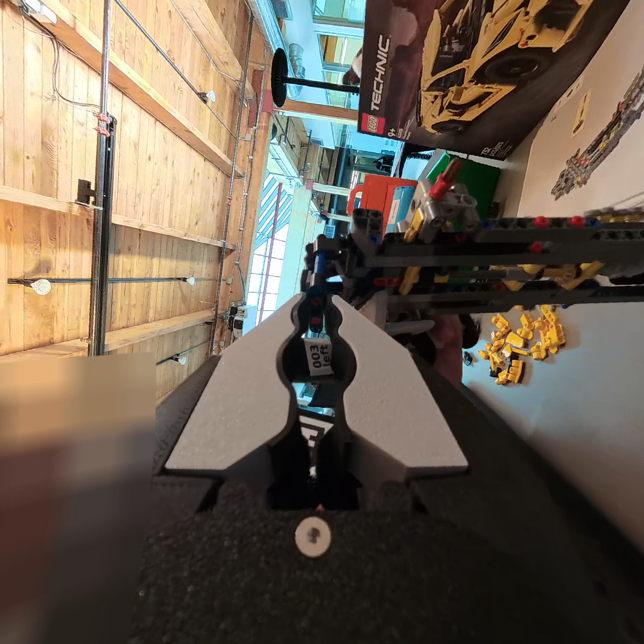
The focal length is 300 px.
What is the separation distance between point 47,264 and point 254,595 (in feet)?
11.349

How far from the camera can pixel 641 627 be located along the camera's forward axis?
16.2cm

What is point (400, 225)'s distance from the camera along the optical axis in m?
0.175

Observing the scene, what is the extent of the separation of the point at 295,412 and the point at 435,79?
0.508 m

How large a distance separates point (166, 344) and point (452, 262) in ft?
16.301

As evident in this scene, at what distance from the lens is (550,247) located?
0.488 ft

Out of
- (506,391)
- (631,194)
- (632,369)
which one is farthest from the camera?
(506,391)

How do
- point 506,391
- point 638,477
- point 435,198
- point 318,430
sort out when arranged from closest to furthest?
point 435,198 → point 638,477 → point 506,391 → point 318,430

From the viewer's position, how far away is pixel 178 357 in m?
4.790

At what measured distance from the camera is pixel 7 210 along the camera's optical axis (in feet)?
7.258

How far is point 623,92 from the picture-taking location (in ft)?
0.916

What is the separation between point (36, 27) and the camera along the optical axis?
219.4cm

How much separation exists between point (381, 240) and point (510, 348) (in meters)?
0.320

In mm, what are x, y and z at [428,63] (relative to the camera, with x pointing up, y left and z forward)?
(329, -136, 395)

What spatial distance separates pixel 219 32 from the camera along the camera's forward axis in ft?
12.443

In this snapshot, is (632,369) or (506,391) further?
(506,391)

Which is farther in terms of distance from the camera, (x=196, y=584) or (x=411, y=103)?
(x=411, y=103)

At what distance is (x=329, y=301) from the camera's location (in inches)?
5.01

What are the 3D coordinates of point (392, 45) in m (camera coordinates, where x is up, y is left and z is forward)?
(0.343, -0.088, 0.385)

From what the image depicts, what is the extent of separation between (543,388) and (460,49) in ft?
1.312

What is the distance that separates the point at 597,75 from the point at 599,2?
0.198ft

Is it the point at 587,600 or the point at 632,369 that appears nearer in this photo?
the point at 587,600

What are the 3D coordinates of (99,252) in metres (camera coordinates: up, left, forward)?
(0.577, 1.853, 2.533)
